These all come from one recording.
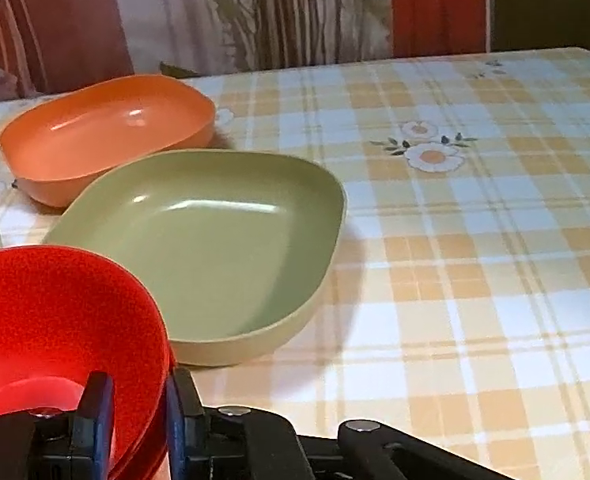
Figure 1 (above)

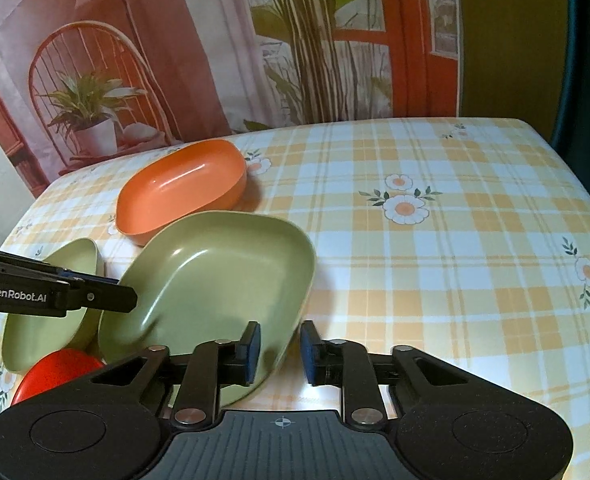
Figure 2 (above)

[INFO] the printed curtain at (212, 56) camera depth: 0.416 m.
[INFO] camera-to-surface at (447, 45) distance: 0.329 m.
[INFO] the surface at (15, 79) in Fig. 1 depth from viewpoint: 0.638 m.
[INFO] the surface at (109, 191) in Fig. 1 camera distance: 0.335 m.
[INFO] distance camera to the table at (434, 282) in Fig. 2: 0.195 m.
